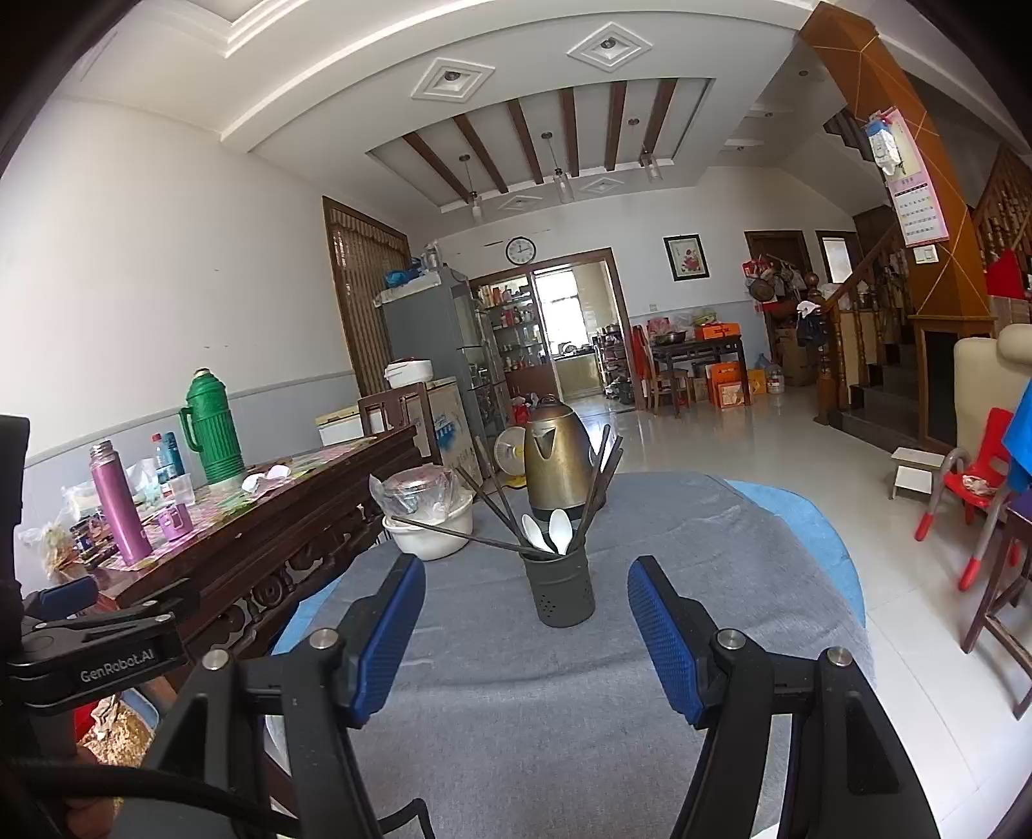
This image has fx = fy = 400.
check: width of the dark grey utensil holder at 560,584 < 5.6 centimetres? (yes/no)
no

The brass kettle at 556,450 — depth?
Around 72.6 centimetres.

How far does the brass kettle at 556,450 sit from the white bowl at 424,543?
Roughly 29.3 centimetres.

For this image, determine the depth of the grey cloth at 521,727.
Estimated at 31.0 centimetres.

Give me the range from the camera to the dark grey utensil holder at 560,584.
It's 43.5 centimetres away.

